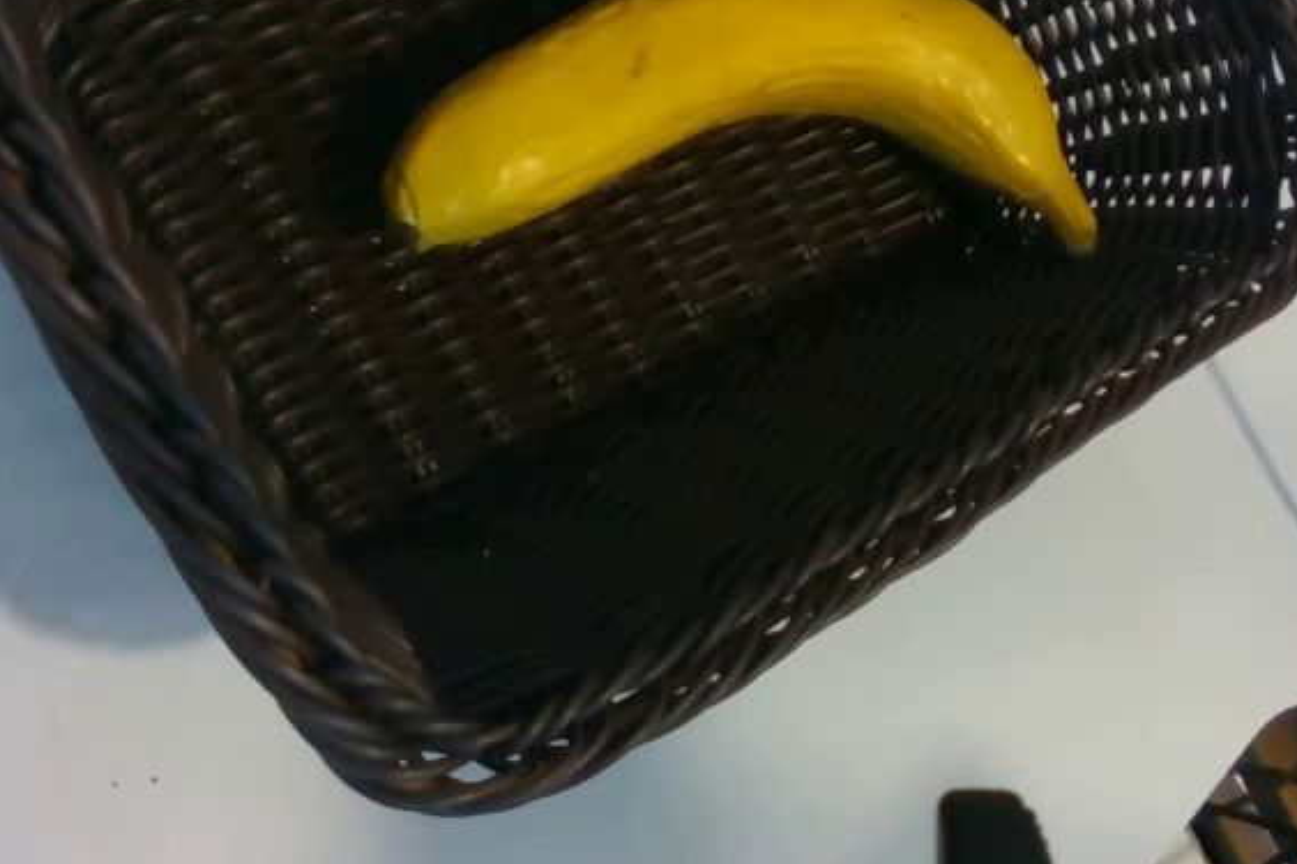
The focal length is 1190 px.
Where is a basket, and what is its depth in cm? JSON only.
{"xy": [507, 501], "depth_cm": 29.4}
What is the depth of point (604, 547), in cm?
26.7
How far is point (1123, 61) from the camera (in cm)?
34.8
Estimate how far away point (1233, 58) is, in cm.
32.8
